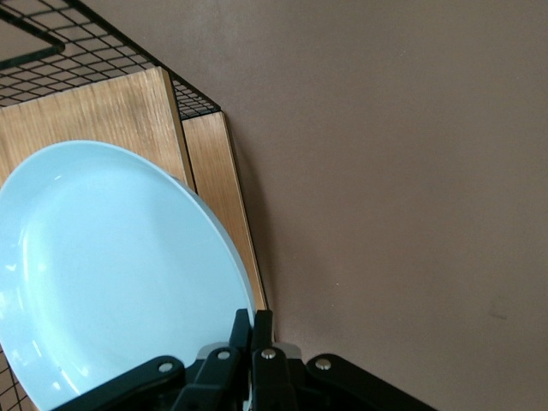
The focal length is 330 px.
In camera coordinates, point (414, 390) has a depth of 36.6 centimeters.
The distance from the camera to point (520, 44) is 32.3 centimeters.
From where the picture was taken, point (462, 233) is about 34.1 centimeters away.
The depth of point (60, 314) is 18.9 centimeters.
